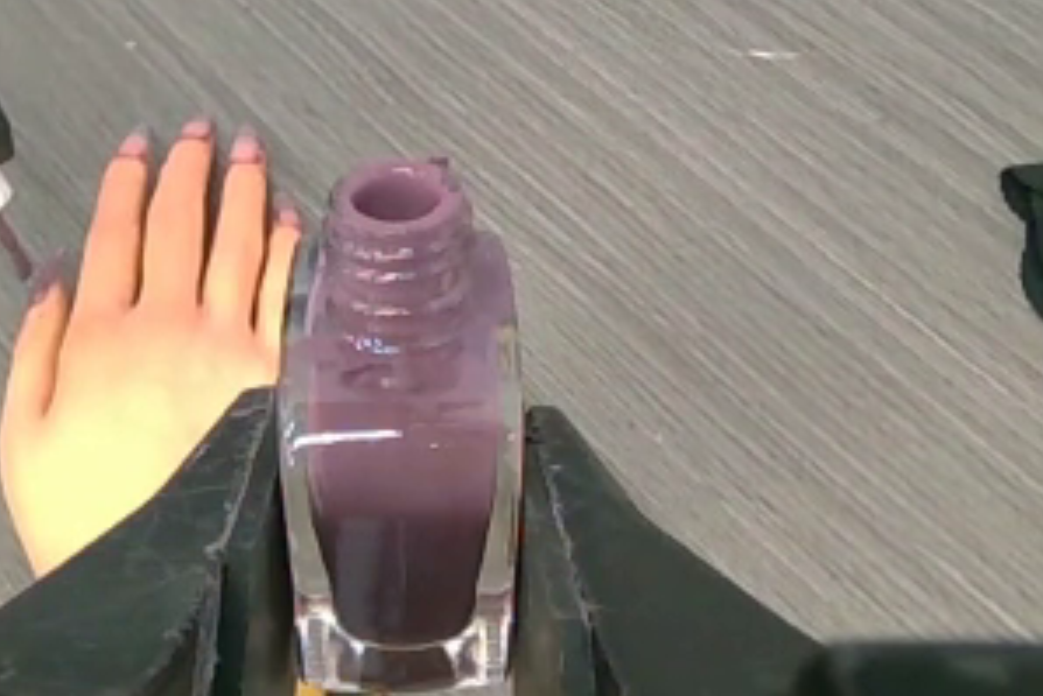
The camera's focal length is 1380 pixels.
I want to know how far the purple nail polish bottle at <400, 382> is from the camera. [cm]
11.2 centimetres
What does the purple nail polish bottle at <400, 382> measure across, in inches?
0.8 inches
